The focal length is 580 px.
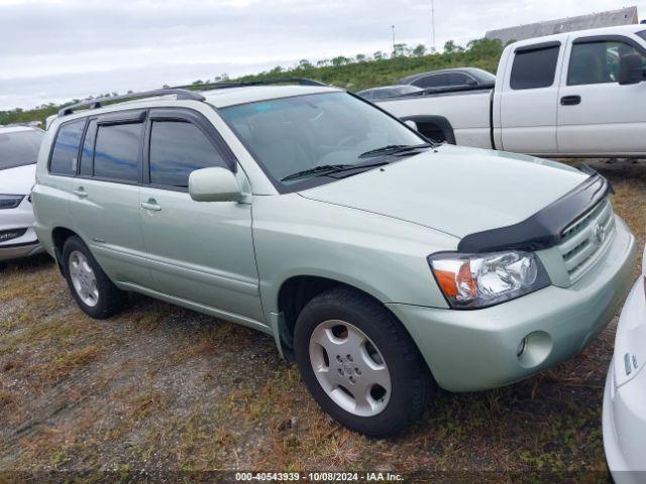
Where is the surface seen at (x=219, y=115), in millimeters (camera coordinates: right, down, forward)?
(-591, -724, 3322)

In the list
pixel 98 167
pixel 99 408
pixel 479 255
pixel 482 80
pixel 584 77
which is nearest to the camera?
pixel 479 255

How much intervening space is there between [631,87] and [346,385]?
5091mm

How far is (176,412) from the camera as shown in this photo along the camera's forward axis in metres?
3.29

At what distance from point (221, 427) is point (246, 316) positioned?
61 cm

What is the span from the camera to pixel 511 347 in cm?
225

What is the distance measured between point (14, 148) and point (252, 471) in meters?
6.67

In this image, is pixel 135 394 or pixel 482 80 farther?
pixel 482 80

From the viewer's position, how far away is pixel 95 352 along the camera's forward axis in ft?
13.6

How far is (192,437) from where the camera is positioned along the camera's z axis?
10.0 feet

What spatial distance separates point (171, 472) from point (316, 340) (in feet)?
3.14

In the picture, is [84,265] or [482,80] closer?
[84,265]

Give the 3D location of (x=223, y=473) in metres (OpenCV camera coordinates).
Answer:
(-0.47, 1.10, 2.77)

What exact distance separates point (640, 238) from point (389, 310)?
3302 millimetres

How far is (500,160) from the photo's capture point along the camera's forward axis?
128 inches

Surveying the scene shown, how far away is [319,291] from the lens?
2.96 metres

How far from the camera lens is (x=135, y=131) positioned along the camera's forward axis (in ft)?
12.8

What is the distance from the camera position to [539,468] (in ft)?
8.15

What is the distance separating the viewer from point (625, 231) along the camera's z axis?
3.10 metres

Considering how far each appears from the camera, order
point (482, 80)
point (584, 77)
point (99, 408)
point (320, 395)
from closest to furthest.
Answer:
point (320, 395) → point (99, 408) → point (584, 77) → point (482, 80)

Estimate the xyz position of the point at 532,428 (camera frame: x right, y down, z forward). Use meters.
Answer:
(0.99, 0.88, 2.73)

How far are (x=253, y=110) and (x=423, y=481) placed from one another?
223 cm
